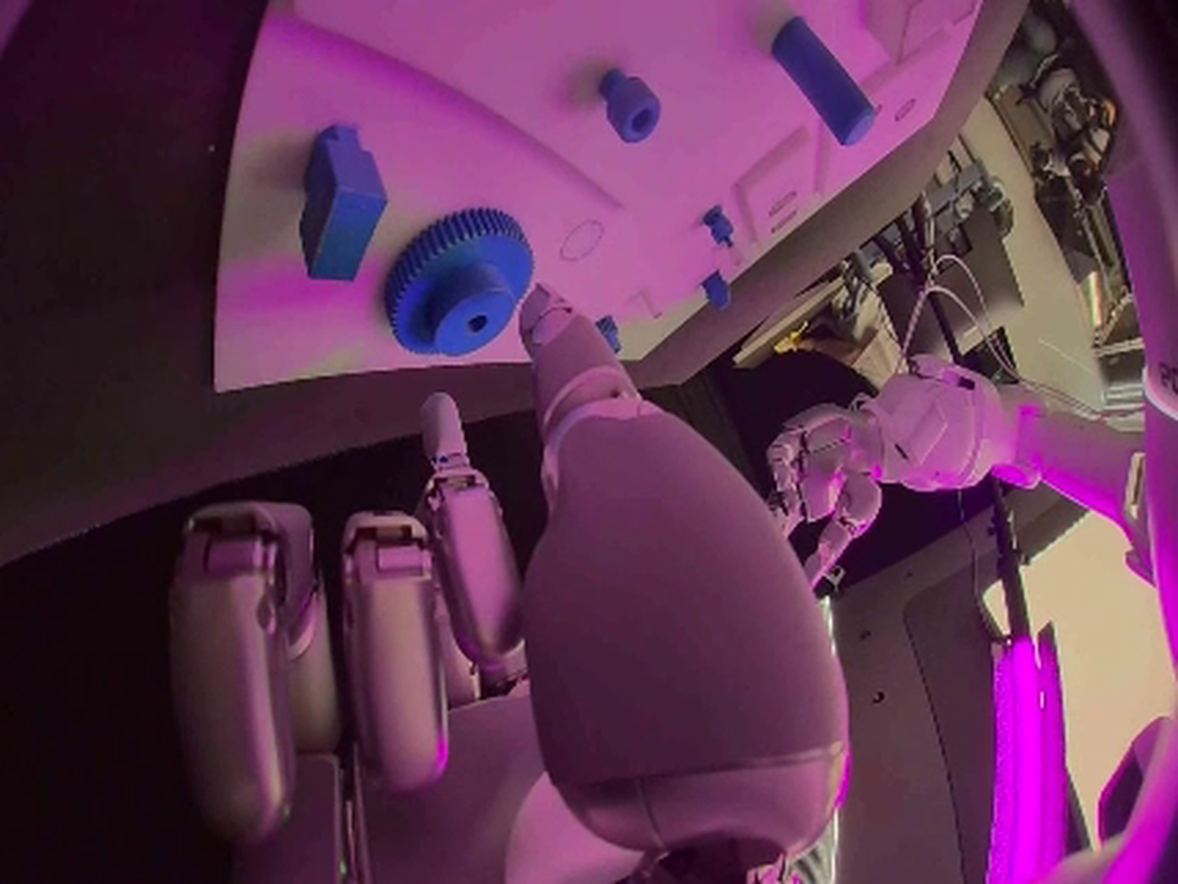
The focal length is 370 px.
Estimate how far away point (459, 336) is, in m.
0.135
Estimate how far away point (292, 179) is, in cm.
6.9
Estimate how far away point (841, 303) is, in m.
1.315
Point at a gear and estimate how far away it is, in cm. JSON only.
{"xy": [459, 281], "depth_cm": 11.9}
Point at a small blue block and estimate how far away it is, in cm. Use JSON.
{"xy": [344, 196], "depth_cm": 6.0}
